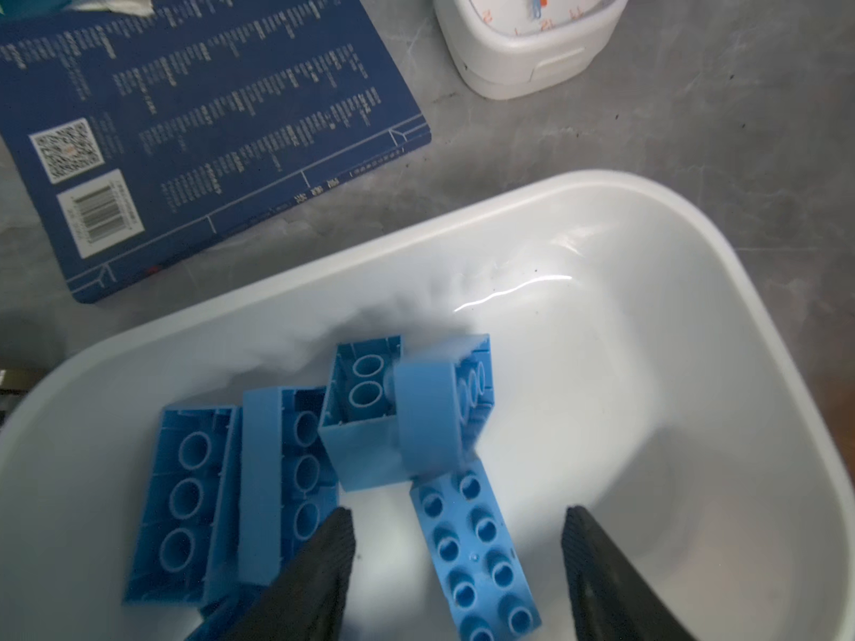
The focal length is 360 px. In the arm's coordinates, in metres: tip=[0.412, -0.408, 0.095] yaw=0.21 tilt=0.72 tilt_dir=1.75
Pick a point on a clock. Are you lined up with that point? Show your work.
Clock: pixel (525, 51)
Spot straight below the gripper: (457, 494)
Offset right in the picture: about 0.031 m
Offset up in the picture: about 0.185 m
Picture right, in the arm's axes = (cos(yaw), sin(yaw)) = (cos(0.21), sin(0.21)) = (0.978, 0.208)
Picture up, in the arm's axes = (-sin(yaw), cos(yaw)) = (-0.208, 0.978)
Move = offset right * picture right + offset up * picture up = 0.031 * (0.978, 0.208) + 0.185 * (-0.208, 0.978) = (-0.008, 0.187) m
Goal = tip + move = (0.412, -0.408) + (-0.008, 0.187) = (0.404, -0.221) m
Distance to move = sqrt((-0.008)^2 + 0.187^2) = 0.187 m
Lined up (within 0.02 m)? 0.187 >= 0.02, so no
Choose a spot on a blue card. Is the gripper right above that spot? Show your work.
Blue card: pixel (193, 138)
Spot straight below the gripper: (457, 494)
Offset right in the picture: about -0.134 m
Offset up in the picture: about 0.156 m
Picture right, in the arm's axes = (cos(yaw), sin(yaw)) = (cos(0.21), sin(0.21)) = (0.978, 0.208)
Picture up, in the arm's axes = (-sin(yaw), cos(yaw)) = (-0.208, 0.978)
Move = offset right * picture right + offset up * picture up = -0.134 * (0.978, 0.208) + 0.156 * (-0.208, 0.978) = (-0.164, 0.125) m
Goal = tip + move = (0.412, -0.408) + (-0.164, 0.125) = (0.248, -0.283) m
Distance to move = sqrt((-0.164)^2 + 0.125^2) = 0.206 m
Lined up (within 0.02 m)? 0.206 >= 0.02, so no
